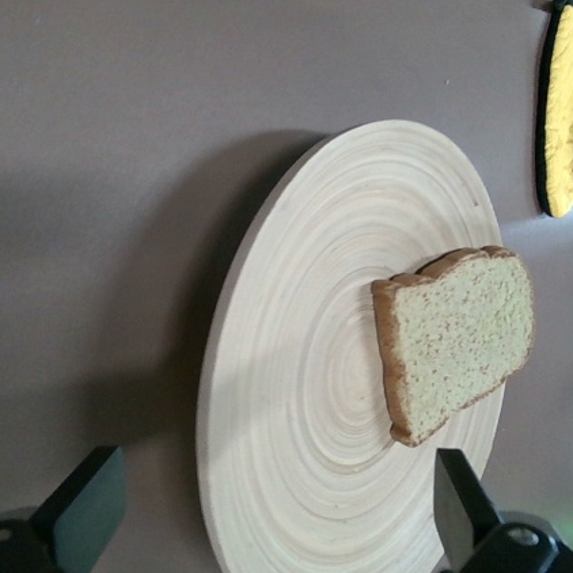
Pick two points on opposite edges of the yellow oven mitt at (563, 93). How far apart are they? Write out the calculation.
True span ≈ 22.9 cm
Opposite edges: (554, 216), (571, 2)
Apparent span = sqrt((571 - 554)^2 + (216 - 2)^2) = 215 px
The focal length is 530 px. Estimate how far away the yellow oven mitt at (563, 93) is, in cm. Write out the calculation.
Distance from the camera = focal length * true span / apparent span = 530 * 22.9 / 215 = 56.5 cm
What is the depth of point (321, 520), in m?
0.31
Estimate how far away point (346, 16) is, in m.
0.32
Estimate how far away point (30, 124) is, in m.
0.19
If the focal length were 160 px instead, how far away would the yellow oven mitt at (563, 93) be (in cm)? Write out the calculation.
Distance from the camera = focal length * true span / apparent span = 160 * 22.9 / 215 = 17.0 cm
